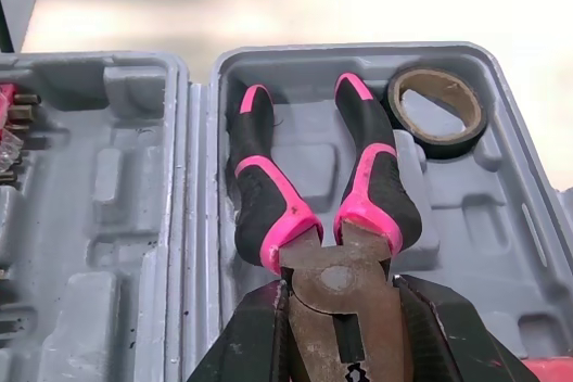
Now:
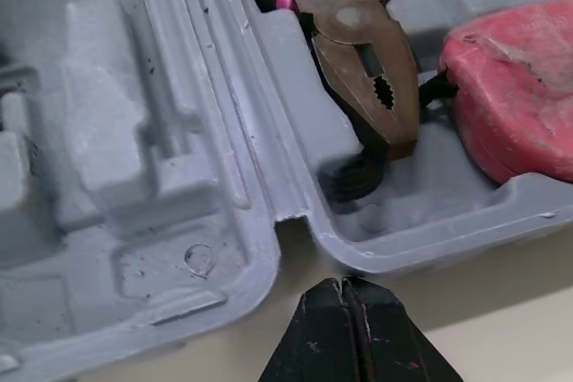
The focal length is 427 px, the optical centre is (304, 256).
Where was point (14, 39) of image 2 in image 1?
[27, 281]
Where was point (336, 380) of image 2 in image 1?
on the gripper
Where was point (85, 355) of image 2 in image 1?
out of view
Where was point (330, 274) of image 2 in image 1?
out of view
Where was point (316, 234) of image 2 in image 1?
out of view
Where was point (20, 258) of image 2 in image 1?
out of view
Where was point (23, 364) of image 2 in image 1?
out of view
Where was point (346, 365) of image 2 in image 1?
on the gripper
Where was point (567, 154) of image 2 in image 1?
out of view
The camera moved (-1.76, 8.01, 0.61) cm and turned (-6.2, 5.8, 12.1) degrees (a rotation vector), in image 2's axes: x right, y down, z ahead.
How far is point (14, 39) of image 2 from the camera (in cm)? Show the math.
Match in image 1: (27, 281)
Lens distortion: small
Without the rotation = (27, 281) rotated by (6.2, -5.8, -12.1) degrees = (-28, 301)
Shift in y = 301 - 39 = 262 px
Pixels from centre = 301 - 256 = 45 px
Depth = (focal length * move down - pixels from centre * move ahead) / shift = (427 * 8.01 - 45 * 0.61) / 262 = (3420.27 - 27.45) / 262 = 3392.82 / 262 = 12.9 cm
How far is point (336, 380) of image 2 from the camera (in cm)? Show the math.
Match in image 1: it moves with the camera, so can't triangulate
Depth: about 6.3 cm
